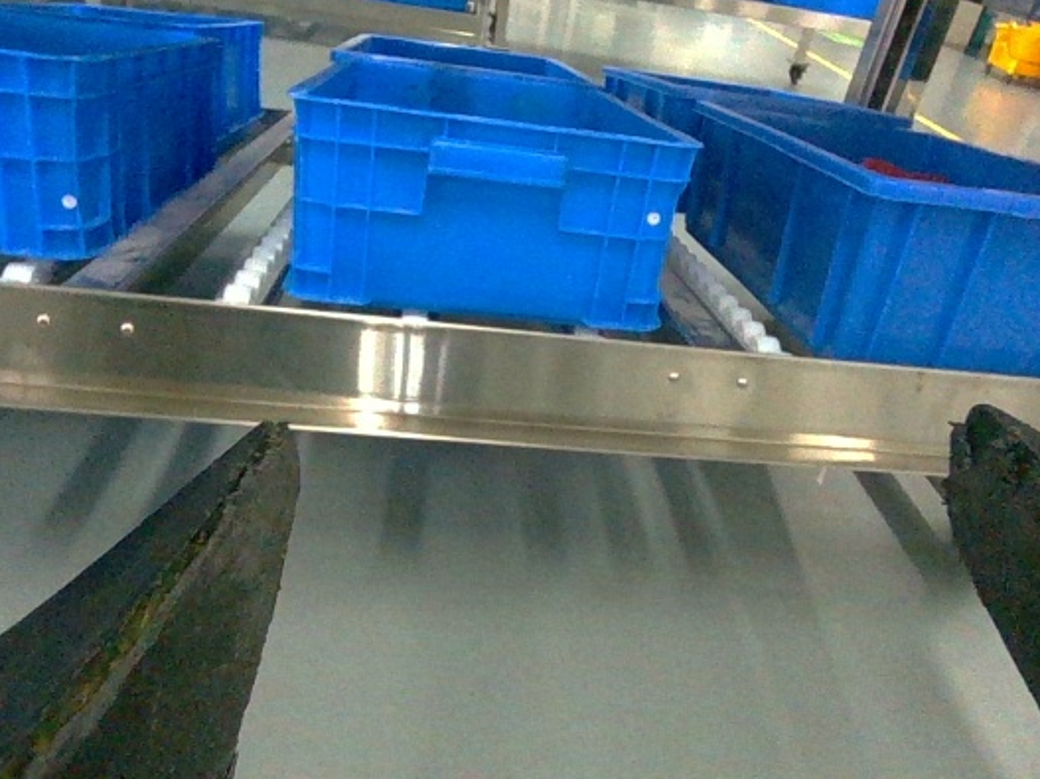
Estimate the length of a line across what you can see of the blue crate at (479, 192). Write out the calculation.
Physical span: about 29.6 cm
Opposite edges: (297, 175), (672, 210)
Span in pixels = sqrt((672 - 297)^2 + (210 - 175)^2) = 377 px
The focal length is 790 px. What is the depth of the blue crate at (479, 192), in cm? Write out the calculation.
Distance from the camera = focal length * physical span / span in pixels = 790 * 29.6 / 377 = 62.0 cm
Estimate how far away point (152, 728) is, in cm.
6.8
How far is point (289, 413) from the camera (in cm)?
58.8
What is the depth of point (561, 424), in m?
0.622
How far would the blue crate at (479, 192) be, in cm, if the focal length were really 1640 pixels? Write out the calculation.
Distance from the camera = focal length * physical span / span in pixels = 1640 * 29.6 / 377 = 128.8 cm
